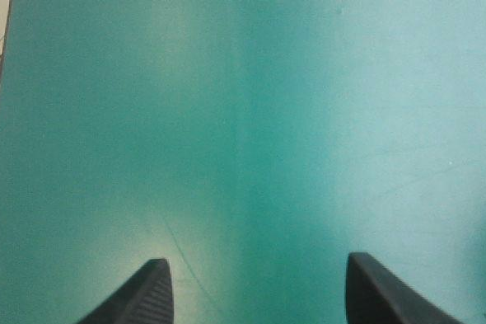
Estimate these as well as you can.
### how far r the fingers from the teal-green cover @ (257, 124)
17.6 centimetres in a straight line.

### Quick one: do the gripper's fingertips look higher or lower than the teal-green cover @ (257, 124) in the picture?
The gripper's fingertips are lower in the picture.

